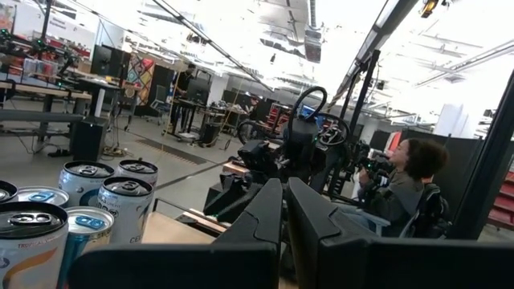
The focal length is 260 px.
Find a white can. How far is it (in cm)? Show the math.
Position in the image: (136, 168)
Opposite edges: (119, 165), (158, 176)
Size in the image = sqrt((158 - 119)^2 + (176 - 165)^2) = 41 px
Real size ≈ 5.5 cm
Distance from the camera = focal length * real size / size in the image = 260 * 5.5 / 41 = 34.9 cm
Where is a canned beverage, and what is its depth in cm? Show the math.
Position in the image: (125, 193)
Opposite edges: (106, 210), (148, 210)
Size in the image = 148 - 106 = 42 px
Real size ≈ 4.4 cm
Distance from the camera = focal length * real size / size in the image = 260 * 4.4 / 42 = 27.2 cm
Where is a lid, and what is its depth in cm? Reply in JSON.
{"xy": [30, 219], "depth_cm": 19.4}
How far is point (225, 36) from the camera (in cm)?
525.7
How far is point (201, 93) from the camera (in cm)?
547.1
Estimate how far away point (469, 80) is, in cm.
430.7
